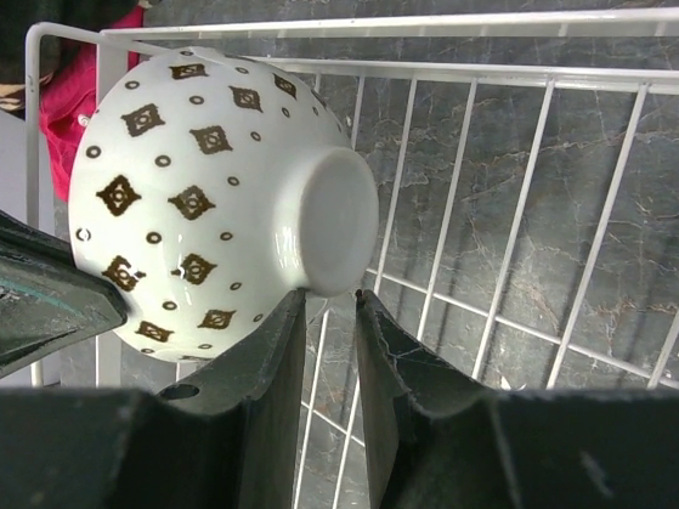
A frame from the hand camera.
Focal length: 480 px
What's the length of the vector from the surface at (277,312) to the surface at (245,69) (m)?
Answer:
approx. 0.079 m
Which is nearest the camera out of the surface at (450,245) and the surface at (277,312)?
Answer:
the surface at (277,312)
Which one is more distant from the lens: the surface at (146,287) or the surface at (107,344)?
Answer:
the surface at (107,344)
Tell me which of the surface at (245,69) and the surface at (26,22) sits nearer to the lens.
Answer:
the surface at (245,69)
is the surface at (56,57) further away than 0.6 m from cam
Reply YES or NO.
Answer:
NO
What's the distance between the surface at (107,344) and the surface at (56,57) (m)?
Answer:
approx. 0.270 m
